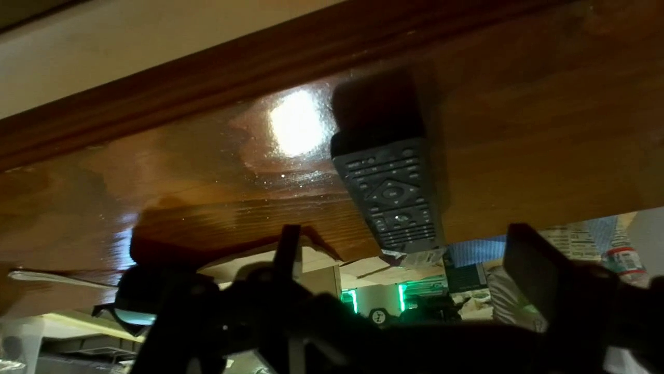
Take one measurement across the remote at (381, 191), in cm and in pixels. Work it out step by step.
Real size ≈ 5.2 cm
Edges: (351, 197), (432, 182)
Apparent size = √((432 − 351)² + (197 − 182)²) = 82 px
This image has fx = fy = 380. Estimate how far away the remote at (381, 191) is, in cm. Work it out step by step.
Depth = focal length × real size ÷ apparent size = 380 × 5.2 ÷ 82 = 24.1 cm
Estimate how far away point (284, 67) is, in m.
0.202
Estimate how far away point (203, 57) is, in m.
0.217
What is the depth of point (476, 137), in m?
0.243
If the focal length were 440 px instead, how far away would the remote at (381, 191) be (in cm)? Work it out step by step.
Depth = focal length × real size ÷ apparent size = 440 × 5.2 ÷ 82 = 27.9 cm
